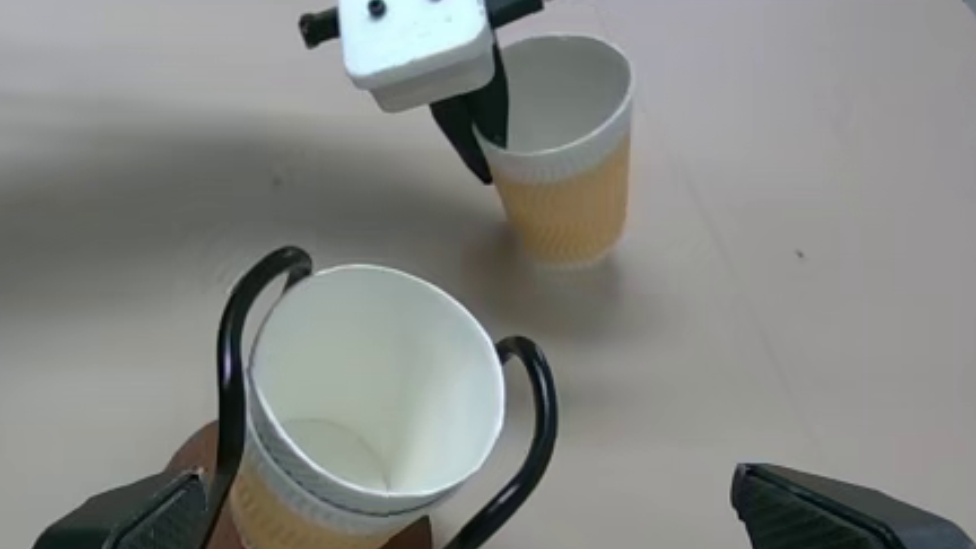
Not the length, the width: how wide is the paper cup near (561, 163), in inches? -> roughly 2.5 in
